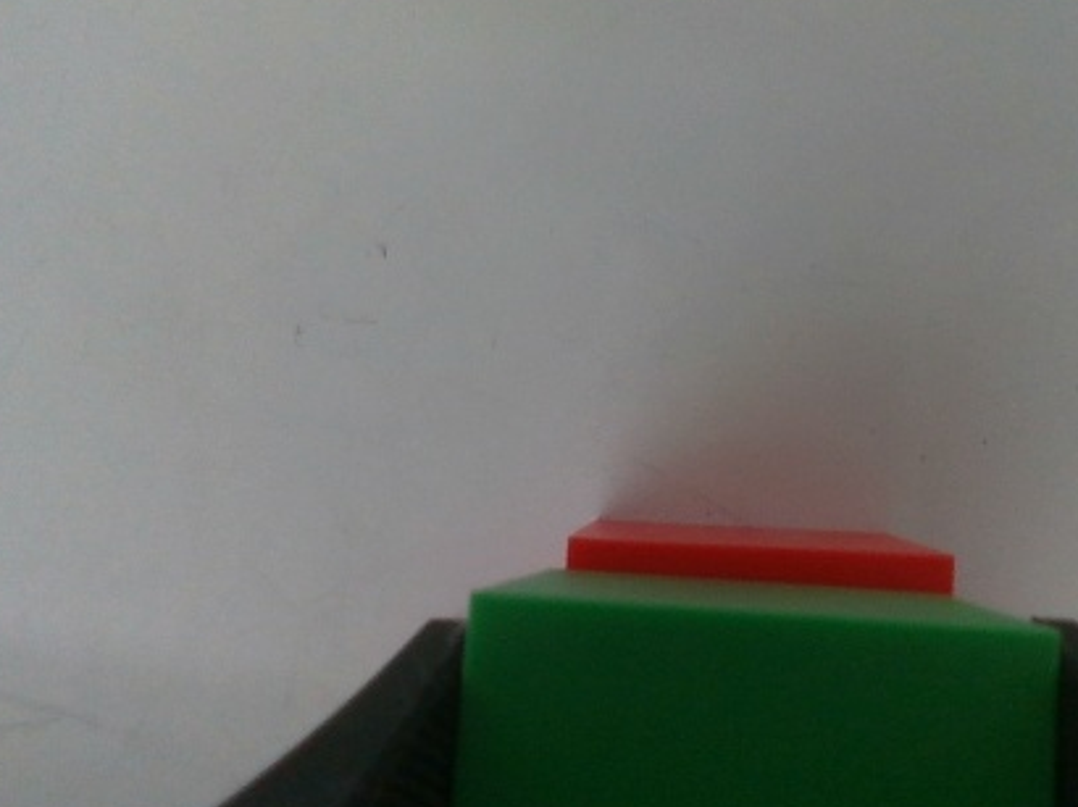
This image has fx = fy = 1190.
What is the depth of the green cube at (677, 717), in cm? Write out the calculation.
Real span ≈ 5.1 cm
Edges: (461, 717), (1053, 717)
Span in the image = 1053 - 461 = 592 px
Depth = focal length * real span / span in the image = 1190 * 5.1 / 592 = 10.3 cm
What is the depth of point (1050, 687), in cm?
10.3
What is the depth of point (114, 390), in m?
0.199
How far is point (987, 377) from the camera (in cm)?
20.2
